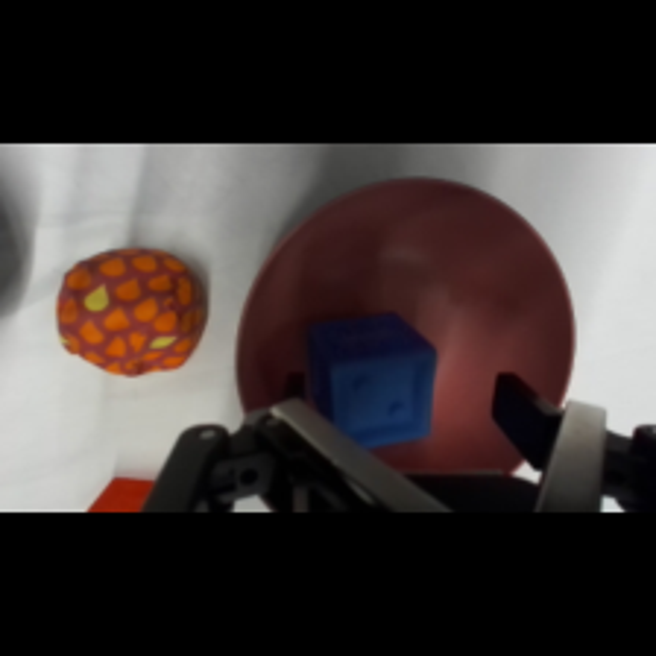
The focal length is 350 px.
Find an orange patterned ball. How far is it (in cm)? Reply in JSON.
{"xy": [133, 311], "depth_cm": 16.1}
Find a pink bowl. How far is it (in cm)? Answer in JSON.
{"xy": [455, 265], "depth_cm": 21.7}
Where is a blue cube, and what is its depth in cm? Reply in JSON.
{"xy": [373, 379], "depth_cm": 17.0}
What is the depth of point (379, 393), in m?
0.172
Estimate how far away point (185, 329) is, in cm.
18.2
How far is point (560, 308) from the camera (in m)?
0.185
